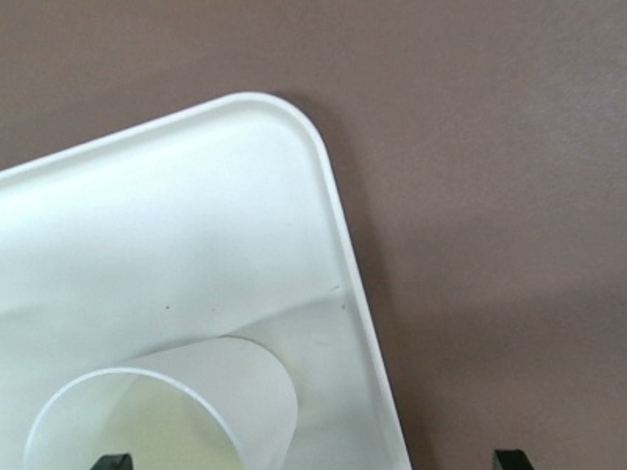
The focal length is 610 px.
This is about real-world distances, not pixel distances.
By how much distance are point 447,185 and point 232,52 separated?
0.345 ft

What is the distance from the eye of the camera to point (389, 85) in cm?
24.1

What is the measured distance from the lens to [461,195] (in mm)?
237

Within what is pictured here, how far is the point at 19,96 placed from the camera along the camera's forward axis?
11.14 inches

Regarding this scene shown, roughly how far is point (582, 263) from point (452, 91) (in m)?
0.08

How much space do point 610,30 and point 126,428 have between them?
0.778 ft

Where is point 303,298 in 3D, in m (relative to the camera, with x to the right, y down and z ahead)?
(-0.004, 0.026, 0.252)

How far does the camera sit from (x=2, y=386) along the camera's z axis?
29.4 cm

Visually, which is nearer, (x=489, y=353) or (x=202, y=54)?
(x=489, y=353)

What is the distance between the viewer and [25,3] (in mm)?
279

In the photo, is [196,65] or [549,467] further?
[196,65]

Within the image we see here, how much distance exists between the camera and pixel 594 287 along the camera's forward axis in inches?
8.91

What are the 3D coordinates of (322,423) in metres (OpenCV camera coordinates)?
(0.004, 0.079, 0.254)

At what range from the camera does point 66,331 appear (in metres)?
0.28

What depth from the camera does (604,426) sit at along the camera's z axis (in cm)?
22.9

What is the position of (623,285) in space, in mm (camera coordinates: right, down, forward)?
(118, 19, 224)

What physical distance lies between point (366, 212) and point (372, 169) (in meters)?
0.02

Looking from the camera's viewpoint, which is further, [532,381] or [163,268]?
[163,268]

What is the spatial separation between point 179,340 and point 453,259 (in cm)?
12.3

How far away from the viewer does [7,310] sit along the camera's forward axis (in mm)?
290

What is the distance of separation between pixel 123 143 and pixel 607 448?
0.23 m
